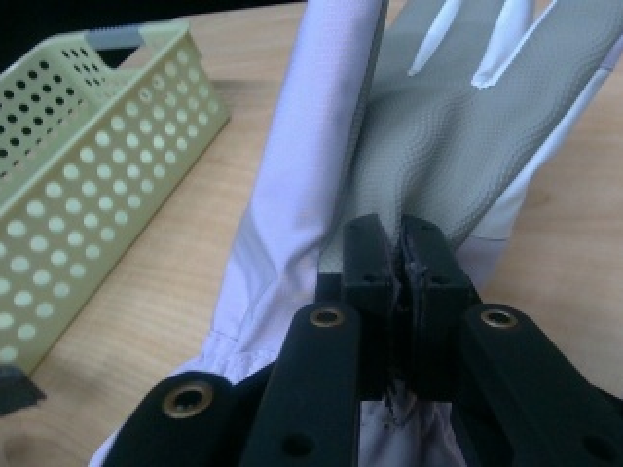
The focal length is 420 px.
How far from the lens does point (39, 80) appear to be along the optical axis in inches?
16.89

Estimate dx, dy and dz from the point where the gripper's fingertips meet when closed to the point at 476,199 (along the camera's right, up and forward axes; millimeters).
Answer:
(32, 17, 13)

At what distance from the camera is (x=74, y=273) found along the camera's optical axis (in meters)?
0.288

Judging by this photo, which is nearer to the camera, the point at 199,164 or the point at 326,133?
the point at 326,133

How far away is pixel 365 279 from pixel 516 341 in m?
0.028

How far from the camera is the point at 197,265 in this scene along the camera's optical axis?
0.283 m

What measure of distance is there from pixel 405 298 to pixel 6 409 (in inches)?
7.85

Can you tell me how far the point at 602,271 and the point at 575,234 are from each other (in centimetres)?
2.3

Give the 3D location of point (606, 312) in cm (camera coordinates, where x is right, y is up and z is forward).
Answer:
(12.8, -3.4, 17.2)

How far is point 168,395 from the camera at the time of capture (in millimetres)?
57

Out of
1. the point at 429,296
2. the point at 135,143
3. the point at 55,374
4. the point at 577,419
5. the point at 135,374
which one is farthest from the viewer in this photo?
the point at 135,143

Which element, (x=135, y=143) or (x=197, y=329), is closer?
(x=197, y=329)

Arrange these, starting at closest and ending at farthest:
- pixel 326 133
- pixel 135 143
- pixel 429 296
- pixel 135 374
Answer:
pixel 429 296
pixel 326 133
pixel 135 374
pixel 135 143

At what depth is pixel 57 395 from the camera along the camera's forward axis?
0.850ft

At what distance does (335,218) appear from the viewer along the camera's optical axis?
0.455 ft

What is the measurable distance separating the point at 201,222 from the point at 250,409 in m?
0.258

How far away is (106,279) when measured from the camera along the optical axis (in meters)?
0.307

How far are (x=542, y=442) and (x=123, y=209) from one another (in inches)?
12.14

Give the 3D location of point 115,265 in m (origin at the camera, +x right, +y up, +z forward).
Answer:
(-0.138, -0.023, 0.312)

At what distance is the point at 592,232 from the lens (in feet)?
0.642

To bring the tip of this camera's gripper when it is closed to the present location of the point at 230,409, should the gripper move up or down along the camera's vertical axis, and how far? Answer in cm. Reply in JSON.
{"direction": "down", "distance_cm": 1.6}

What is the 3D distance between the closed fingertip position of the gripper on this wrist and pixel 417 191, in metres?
0.031

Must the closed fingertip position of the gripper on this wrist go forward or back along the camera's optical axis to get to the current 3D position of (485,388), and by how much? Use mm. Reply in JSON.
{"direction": "back", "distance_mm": 50}

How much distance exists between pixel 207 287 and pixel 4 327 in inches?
4.50

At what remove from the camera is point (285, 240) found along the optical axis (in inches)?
5.26

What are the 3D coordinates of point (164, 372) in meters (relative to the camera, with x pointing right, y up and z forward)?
(-0.081, -0.077, 0.242)

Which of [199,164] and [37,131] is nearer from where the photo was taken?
[199,164]
